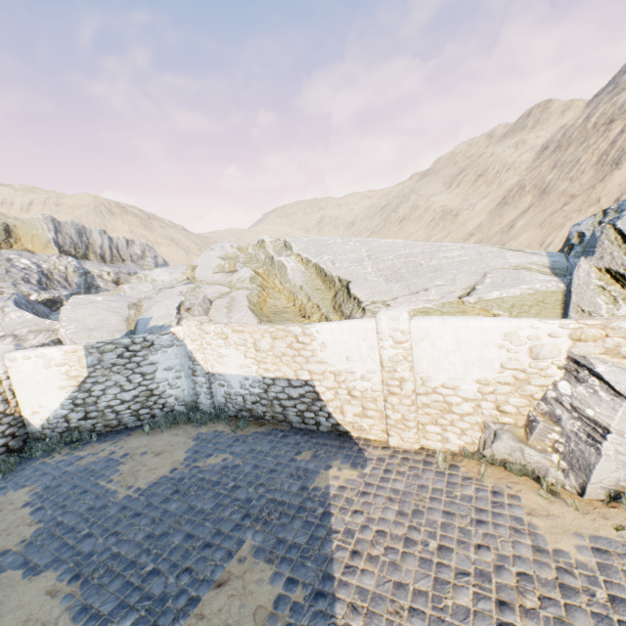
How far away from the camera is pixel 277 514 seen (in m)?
5.91

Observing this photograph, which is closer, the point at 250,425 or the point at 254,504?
the point at 254,504

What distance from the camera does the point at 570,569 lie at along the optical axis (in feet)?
14.1

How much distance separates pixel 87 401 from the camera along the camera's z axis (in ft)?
32.7

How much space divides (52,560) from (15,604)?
0.71m

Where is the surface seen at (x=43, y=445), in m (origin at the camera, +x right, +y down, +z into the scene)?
(-8.19, 4.03, 9.52)

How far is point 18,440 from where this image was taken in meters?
9.55

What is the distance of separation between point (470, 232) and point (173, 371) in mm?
52638

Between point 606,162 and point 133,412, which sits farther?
point 606,162

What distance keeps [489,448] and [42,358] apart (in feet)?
40.7

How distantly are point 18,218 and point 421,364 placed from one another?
79431mm

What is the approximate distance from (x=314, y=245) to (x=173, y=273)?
36.6ft

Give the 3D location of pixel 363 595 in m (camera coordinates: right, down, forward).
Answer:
(0.70, 3.91, 4.34)

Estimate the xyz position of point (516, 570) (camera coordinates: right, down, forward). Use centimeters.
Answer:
(286, 361, 438)

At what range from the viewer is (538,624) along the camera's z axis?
3760 mm

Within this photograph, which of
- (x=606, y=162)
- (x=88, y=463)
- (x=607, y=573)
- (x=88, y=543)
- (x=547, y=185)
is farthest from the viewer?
(x=547, y=185)

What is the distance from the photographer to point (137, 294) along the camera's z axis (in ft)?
61.3

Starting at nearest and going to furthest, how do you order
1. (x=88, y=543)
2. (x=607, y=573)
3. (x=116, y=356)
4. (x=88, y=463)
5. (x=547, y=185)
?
(x=607, y=573), (x=88, y=543), (x=88, y=463), (x=116, y=356), (x=547, y=185)

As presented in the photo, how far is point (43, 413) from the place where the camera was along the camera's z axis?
9797 mm

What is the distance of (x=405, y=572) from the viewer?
4559mm

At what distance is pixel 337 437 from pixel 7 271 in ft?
70.5

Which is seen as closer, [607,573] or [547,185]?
[607,573]

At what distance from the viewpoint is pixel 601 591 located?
4008 millimetres
